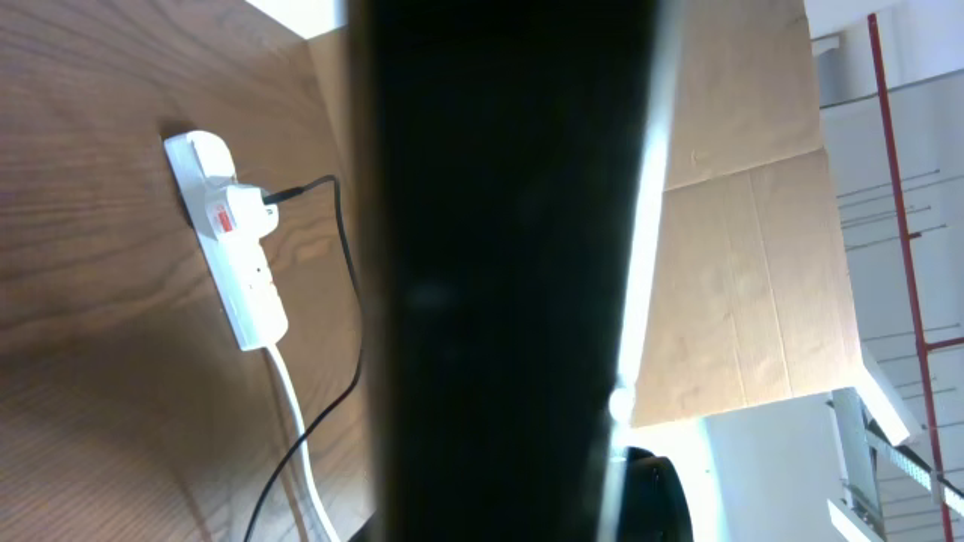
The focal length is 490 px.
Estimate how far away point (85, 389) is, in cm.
30.2
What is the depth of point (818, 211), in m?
0.77
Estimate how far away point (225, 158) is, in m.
0.45
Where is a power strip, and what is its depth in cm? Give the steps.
Position in the image: (232, 217)
Opposite edges: (203, 132), (280, 337)
Size in pixels = √((280 - 203)² + (337 - 132)²) = 219 px
Actual size ≈ 20.1 cm
Depth = focal length · actual size / size in pixels = 490 · 20.1 / 219 = 45.0 cm
